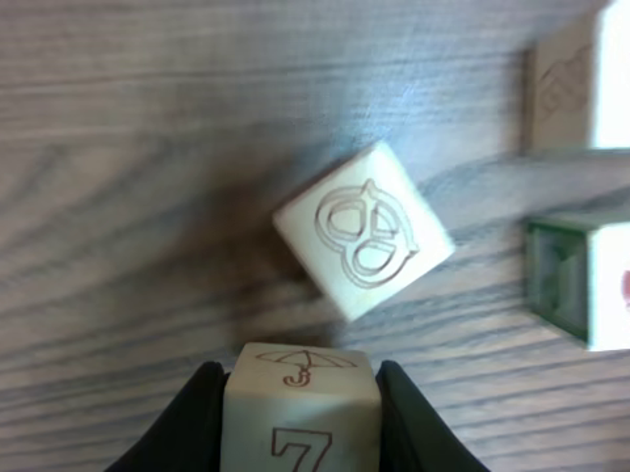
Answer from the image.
- Which way does the soccer-ball block at pixel 618,268 slide in the picture if it's pulled away from the pale white cube at pixel 358,227, left or right?
= right
- If a divider were set up midway between the soccer-ball block at pixel 618,268 and the pale white cube at pixel 358,227, which compartment would the pale white cube at pixel 358,227 end up in, from the camera's view: right or left?
= left
